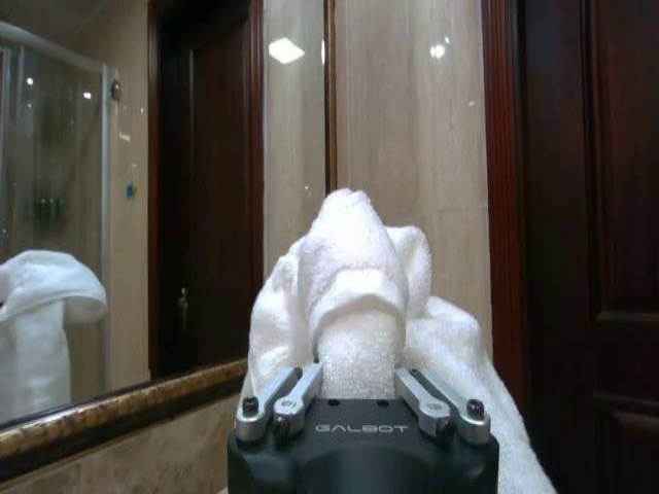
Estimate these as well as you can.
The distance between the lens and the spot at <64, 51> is 1.85 meters.
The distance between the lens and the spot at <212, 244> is 1.44 meters.
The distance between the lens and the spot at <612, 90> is 0.73 meters.
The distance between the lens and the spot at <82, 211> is 1.88 meters.
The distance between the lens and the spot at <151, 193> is 1.54 meters.
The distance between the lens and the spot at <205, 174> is 1.48 meters.
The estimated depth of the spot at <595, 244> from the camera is 0.74 meters.
